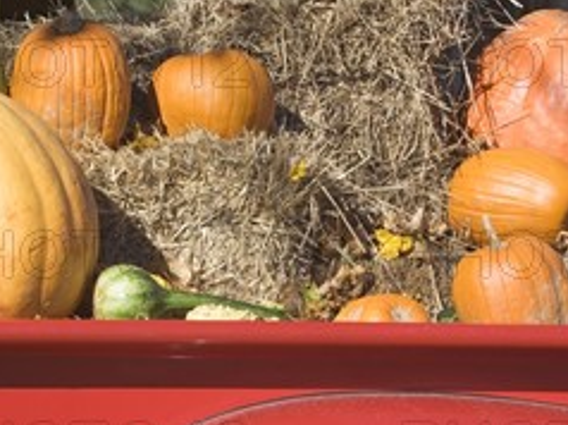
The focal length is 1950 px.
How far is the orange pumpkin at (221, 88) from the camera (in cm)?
510.2
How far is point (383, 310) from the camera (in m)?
4.227
